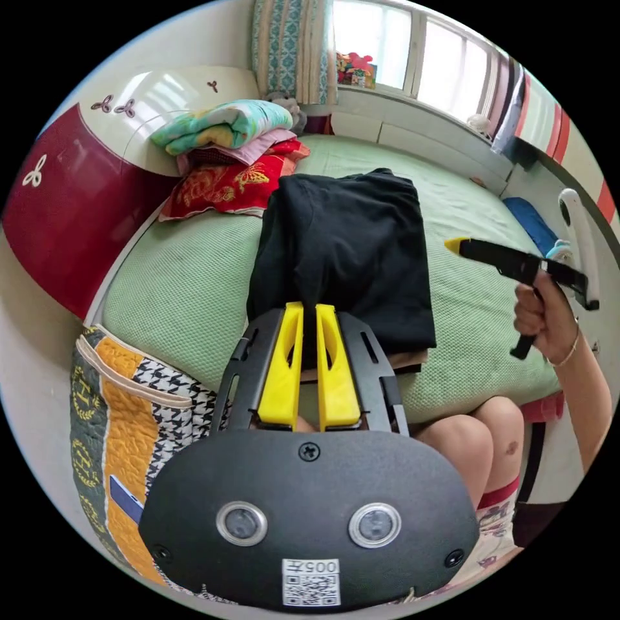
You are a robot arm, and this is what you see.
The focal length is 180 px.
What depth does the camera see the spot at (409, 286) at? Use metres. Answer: 0.320 m.
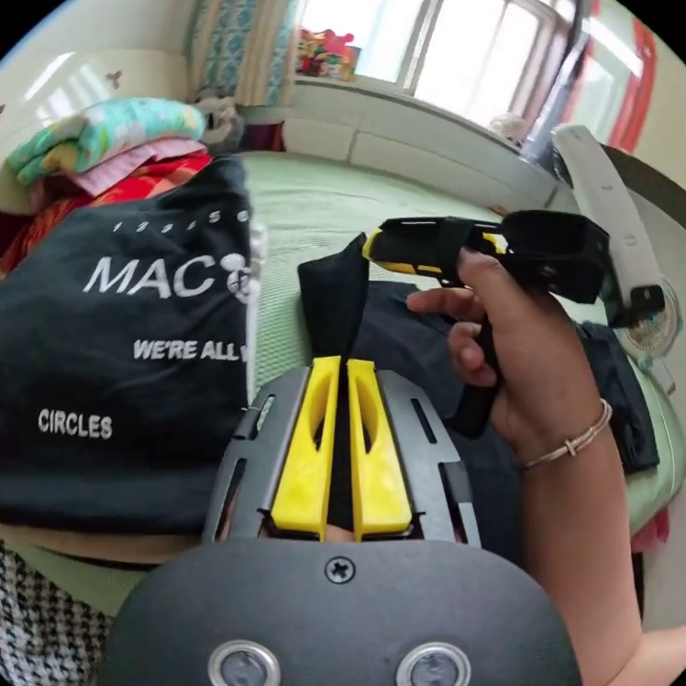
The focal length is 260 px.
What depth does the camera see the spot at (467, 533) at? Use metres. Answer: 0.053 m.
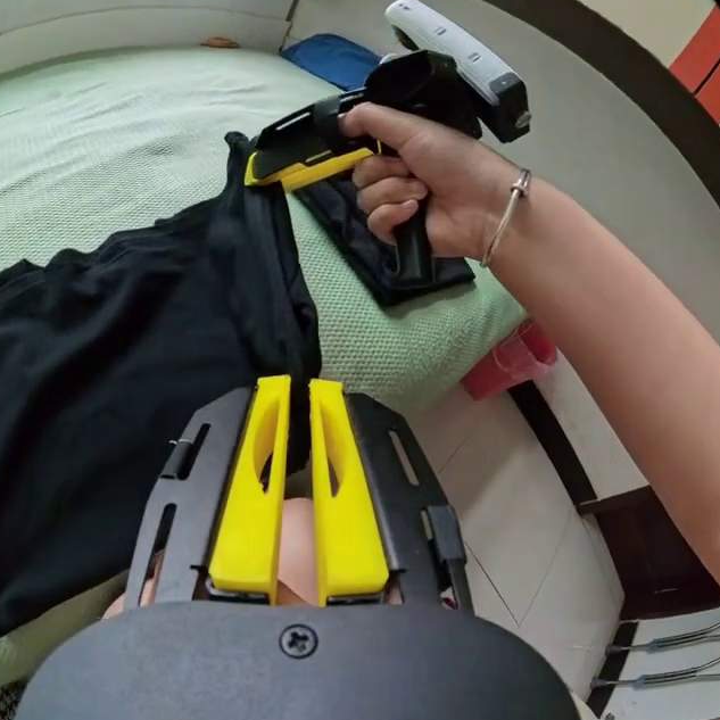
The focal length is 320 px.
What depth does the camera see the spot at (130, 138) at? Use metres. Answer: 0.447 m.
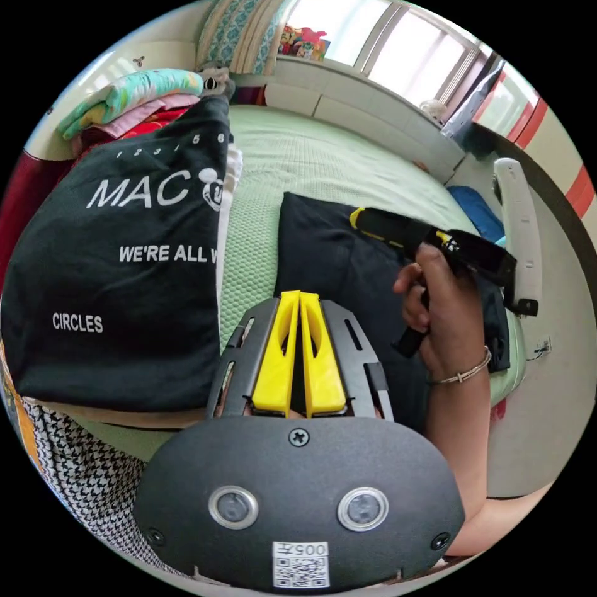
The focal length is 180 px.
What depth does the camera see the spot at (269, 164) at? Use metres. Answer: 0.423 m.
